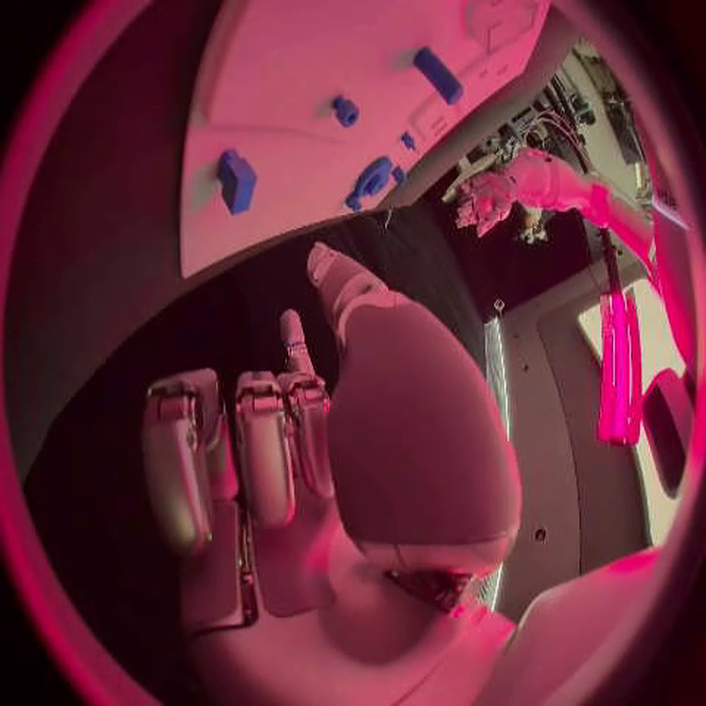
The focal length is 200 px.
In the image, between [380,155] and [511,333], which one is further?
[511,333]

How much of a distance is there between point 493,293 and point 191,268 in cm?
303.7

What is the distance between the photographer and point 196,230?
0.108 metres

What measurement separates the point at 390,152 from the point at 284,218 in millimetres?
165

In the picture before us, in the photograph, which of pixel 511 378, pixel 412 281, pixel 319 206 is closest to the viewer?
pixel 319 206

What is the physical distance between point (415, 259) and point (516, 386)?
1.635 metres

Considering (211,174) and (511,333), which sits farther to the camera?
(511,333)

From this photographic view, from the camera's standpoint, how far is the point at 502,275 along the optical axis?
2086 millimetres

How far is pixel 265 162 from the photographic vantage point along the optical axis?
0.357 ft

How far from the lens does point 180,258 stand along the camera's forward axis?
11.6 centimetres

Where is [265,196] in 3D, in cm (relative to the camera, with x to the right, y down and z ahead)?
(-7.0, -10.6, 14.0)

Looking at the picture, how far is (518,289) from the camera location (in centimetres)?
204.4

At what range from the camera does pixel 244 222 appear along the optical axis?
5.85 inches

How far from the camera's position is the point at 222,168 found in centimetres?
8.2

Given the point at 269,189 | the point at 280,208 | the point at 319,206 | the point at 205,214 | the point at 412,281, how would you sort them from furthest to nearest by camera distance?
the point at 412,281 > the point at 319,206 > the point at 280,208 > the point at 269,189 > the point at 205,214

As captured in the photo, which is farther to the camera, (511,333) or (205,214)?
(511,333)

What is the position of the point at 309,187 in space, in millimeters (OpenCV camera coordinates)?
(-40, -138, 177)

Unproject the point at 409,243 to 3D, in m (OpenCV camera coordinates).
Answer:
(0.463, -0.660, 1.369)

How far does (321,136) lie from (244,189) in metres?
0.082

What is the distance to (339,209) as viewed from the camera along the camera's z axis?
28.3 cm

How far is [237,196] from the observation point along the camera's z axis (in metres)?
0.087

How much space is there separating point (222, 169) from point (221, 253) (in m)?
0.087

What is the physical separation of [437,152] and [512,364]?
236.5 cm
